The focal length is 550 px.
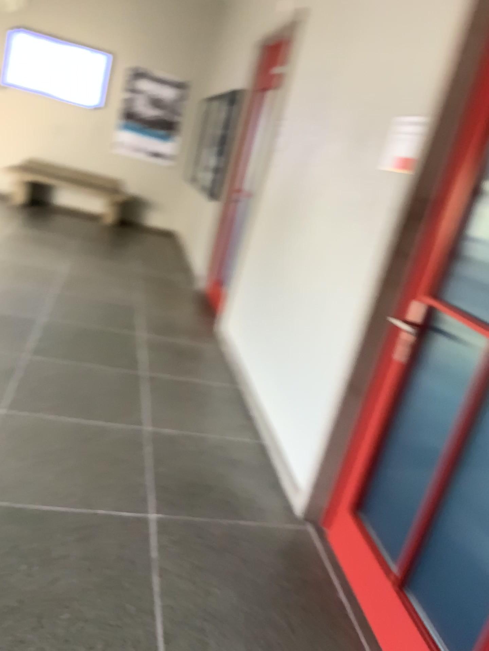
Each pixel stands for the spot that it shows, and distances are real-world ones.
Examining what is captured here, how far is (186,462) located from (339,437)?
0.74 metres

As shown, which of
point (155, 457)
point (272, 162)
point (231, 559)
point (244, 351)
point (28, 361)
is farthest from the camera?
point (272, 162)

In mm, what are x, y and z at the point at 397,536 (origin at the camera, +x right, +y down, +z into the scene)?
(684, 962, 2477)

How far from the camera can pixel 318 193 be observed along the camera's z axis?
9.97 ft

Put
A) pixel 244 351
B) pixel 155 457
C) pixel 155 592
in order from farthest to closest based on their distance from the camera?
pixel 244 351 > pixel 155 457 > pixel 155 592

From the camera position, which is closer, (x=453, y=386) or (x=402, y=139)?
(x=453, y=386)

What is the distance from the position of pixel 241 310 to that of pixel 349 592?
246 cm

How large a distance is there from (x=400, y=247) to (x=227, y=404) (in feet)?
5.29

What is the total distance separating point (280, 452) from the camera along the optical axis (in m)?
2.82

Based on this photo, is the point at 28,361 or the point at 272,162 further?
the point at 272,162

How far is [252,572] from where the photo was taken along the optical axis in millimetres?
2006

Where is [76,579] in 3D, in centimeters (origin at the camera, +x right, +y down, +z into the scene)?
(-55, 83, 177)

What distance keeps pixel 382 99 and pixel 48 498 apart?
2197mm

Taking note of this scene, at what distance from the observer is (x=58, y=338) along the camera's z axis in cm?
357

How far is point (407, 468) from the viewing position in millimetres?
2326

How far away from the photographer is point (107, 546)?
1.94 meters

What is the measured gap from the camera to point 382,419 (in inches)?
83.4

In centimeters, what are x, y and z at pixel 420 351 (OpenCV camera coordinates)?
(65, 10, 204)

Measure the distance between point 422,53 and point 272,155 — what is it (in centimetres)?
210

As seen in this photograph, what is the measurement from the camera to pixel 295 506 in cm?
244

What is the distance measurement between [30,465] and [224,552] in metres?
0.87

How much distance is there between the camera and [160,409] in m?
3.02

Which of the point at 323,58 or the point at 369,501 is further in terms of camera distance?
the point at 323,58
